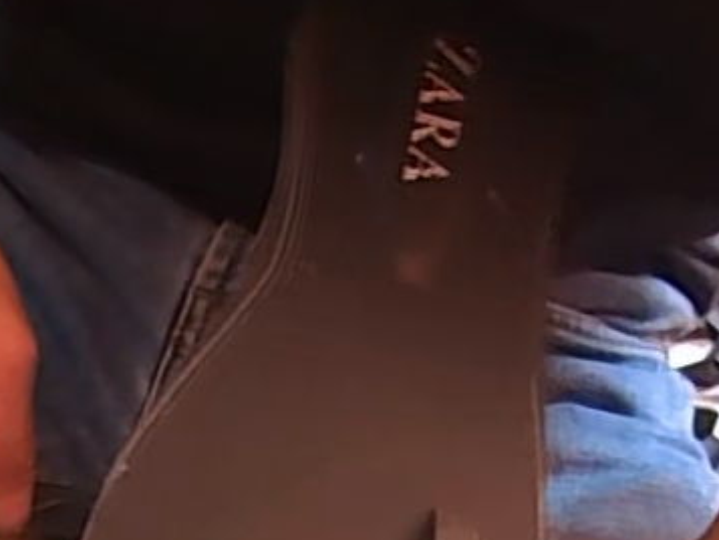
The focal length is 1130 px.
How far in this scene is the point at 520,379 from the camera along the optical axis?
0.288 metres

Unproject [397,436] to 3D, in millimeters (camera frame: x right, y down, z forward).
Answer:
(9, 40, 276)

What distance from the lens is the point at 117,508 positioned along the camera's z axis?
24.9 cm

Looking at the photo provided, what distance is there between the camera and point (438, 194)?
0.303 metres

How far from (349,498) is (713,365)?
1.224 ft

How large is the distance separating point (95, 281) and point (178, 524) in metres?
0.172

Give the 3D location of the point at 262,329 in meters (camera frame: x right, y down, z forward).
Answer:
(-0.024, 0.015, 0.275)

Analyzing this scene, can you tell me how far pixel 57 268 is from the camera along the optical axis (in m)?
0.408

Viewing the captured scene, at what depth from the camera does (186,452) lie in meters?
0.260

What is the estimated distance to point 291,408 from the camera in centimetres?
27.1

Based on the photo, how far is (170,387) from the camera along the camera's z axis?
263 mm

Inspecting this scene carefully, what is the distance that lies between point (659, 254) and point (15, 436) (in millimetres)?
247

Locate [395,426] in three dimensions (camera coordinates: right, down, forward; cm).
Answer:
(0.8, 3.8, 27.7)

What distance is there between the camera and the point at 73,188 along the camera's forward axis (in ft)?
1.312

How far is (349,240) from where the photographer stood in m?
0.291
